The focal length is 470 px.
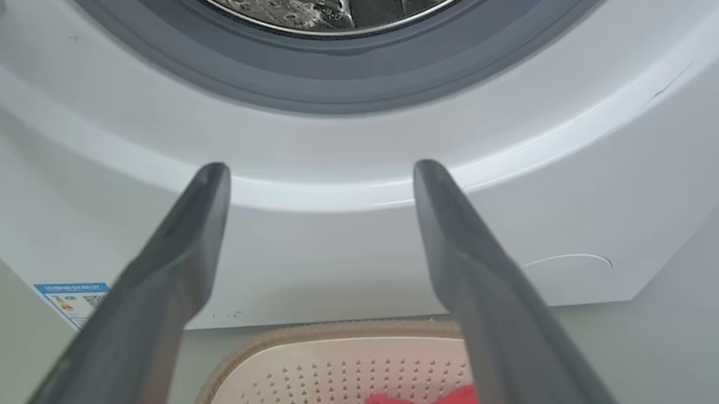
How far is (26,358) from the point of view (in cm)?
51.9

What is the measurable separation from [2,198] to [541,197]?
40.0cm

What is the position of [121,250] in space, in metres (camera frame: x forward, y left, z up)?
(0.385, 0.197, -0.041)

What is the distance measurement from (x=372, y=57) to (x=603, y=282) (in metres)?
0.34

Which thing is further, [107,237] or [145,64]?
[107,237]

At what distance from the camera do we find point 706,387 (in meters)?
0.51

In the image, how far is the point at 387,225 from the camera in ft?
1.26

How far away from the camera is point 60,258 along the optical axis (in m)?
0.39

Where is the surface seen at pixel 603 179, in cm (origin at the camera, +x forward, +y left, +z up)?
(36.1, -18.1, 1.7)

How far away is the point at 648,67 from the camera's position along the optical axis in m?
0.30

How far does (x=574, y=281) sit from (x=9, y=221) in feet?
1.65

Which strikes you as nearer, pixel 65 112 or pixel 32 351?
pixel 65 112

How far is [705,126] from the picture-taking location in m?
0.32

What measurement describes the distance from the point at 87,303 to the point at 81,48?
28.9cm

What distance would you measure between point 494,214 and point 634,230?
0.14m

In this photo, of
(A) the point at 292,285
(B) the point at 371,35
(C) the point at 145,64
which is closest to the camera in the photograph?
(C) the point at 145,64

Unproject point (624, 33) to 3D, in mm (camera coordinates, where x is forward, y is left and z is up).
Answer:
(283, -160, 102)

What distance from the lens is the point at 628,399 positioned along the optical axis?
1.646 feet

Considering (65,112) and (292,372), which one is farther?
(292,372)

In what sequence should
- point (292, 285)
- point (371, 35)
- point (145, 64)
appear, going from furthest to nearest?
point (292, 285) → point (371, 35) → point (145, 64)

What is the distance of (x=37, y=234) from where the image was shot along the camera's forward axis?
0.36m

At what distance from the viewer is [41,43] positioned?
0.25m

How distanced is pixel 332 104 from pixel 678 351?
475 mm
